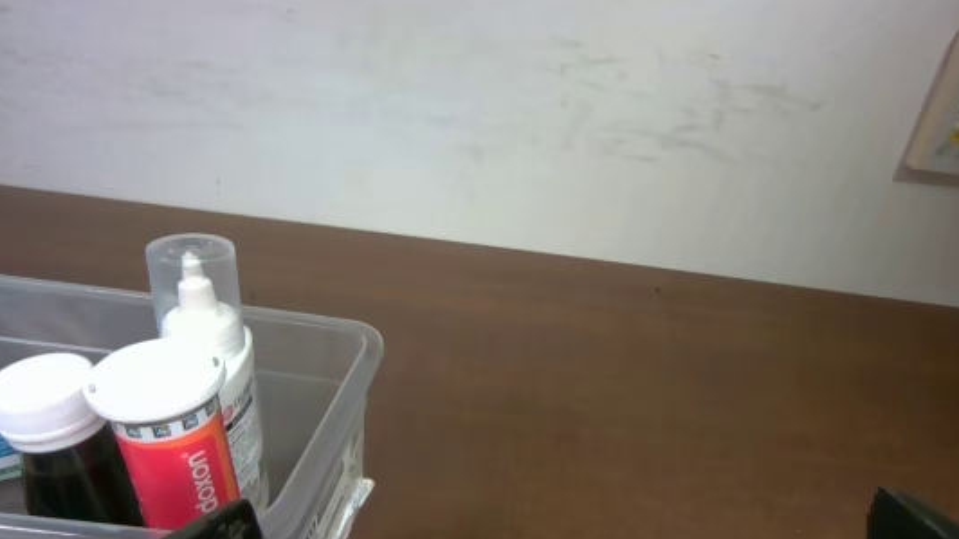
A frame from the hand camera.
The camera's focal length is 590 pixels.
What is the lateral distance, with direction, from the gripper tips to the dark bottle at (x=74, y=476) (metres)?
Left: 0.154 metres
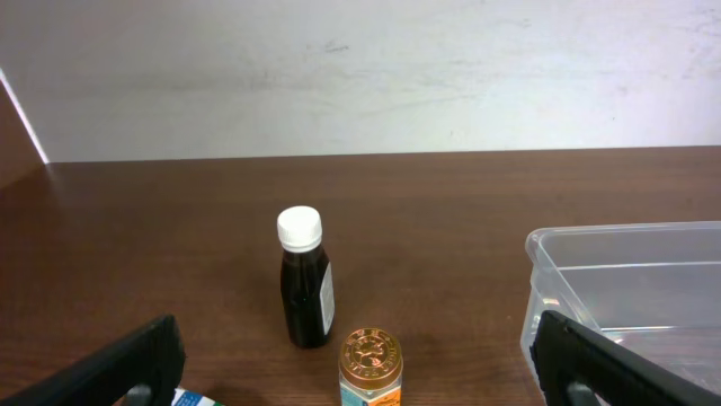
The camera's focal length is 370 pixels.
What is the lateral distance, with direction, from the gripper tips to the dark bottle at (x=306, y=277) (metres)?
Left: 0.038 metres
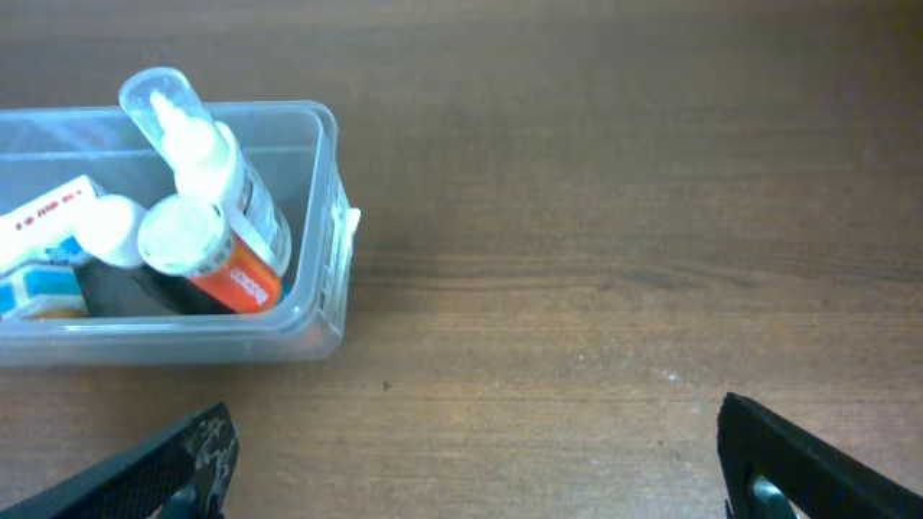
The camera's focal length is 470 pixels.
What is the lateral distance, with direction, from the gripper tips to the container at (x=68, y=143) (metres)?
Left: 0.239 metres
